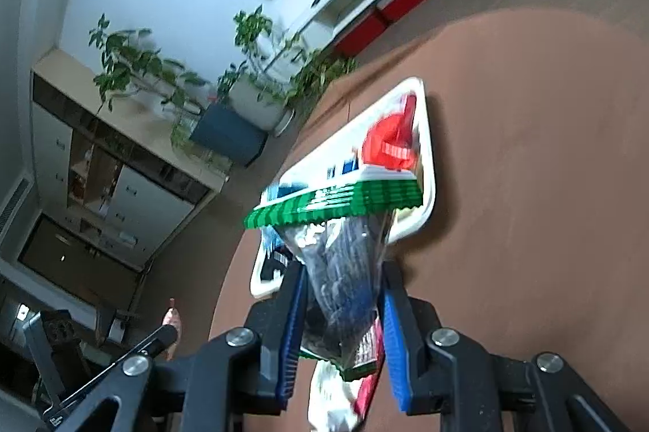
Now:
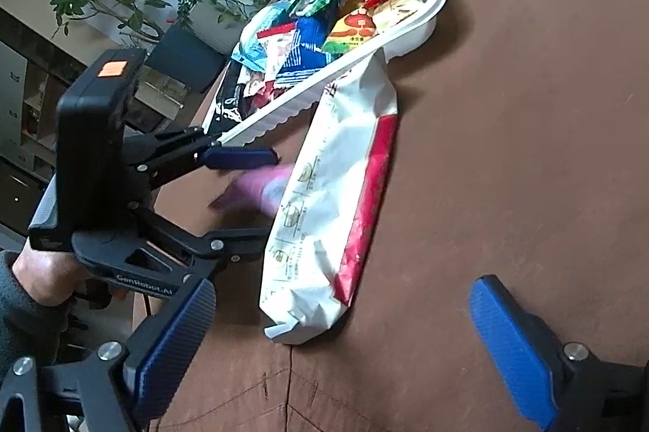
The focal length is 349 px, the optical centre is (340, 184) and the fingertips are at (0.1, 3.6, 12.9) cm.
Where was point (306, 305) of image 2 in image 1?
[336, 420]
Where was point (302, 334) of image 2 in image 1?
out of view
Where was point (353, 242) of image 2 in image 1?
[366, 383]
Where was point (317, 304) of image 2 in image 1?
[343, 418]
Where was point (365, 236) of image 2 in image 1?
[374, 377]
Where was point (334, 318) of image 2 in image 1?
[353, 426]
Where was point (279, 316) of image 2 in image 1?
[319, 425]
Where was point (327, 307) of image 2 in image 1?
[349, 420]
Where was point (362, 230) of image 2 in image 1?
[372, 373]
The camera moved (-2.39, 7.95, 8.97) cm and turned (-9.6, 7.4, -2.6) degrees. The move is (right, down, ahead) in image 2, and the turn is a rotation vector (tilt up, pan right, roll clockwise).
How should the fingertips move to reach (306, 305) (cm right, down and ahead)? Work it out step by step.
Match in image 1: (336, 420)
Lens distortion: too large to triangulate
Depth ≈ 14.5 cm
Right of the camera ≈ -1.5 cm
Down from the camera ≈ 5.3 cm
Offset = (right, down, depth) - fingertips = (-1.5, 5.3, 14.5) - (0.1, 3.6, 12.9) = (-1.6, 1.7, 1.6) cm
Between the fingers? no
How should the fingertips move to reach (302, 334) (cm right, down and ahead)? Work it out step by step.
Match in image 1: out of view, so can't triangulate
Depth ≈ 14.6 cm
Right of the camera ≈ -1.7 cm
Down from the camera ≈ 6.7 cm
Offset = (right, down, depth) - fingertips = (-1.7, 6.7, 14.6) - (0.1, 3.6, 12.9) = (-1.8, 3.1, 1.7) cm
Between the fingers? no
